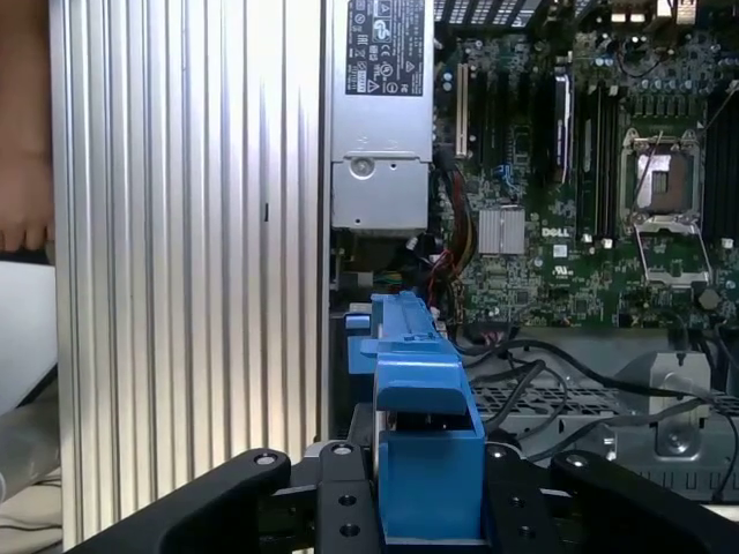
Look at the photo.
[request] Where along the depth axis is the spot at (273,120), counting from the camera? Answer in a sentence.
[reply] The z-distance from the camera to the spot at (273,120) is 18.1 inches.
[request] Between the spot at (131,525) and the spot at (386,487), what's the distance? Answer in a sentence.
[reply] distance from the spot at (131,525) to the spot at (386,487) is roughly 1.9 inches
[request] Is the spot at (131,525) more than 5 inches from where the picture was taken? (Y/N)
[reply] N
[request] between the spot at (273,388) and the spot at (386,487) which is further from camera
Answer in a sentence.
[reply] As for the spot at (273,388) and the spot at (386,487), the farther away is the spot at (273,388).
